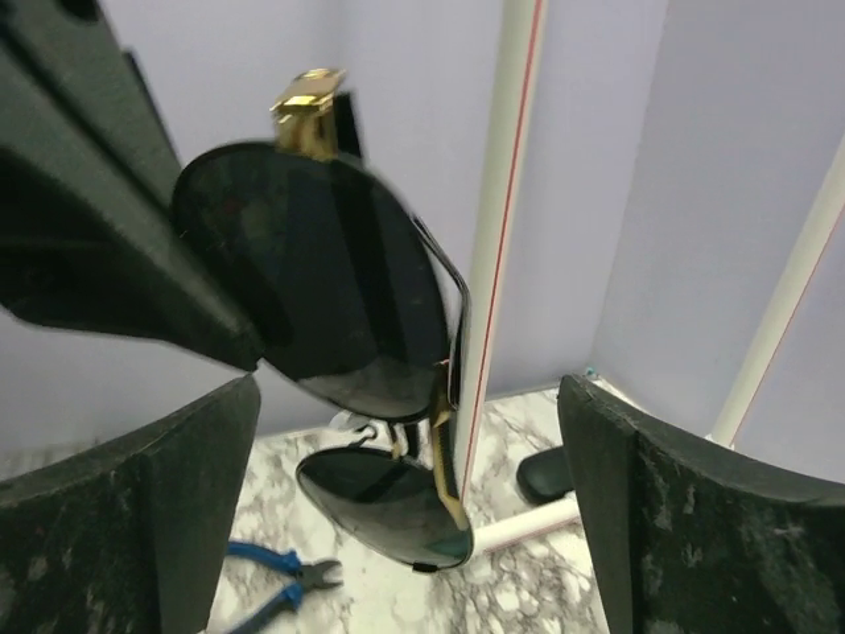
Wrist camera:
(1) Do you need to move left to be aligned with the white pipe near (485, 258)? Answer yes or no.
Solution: No
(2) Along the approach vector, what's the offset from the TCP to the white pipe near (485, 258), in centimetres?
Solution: 17.5 cm
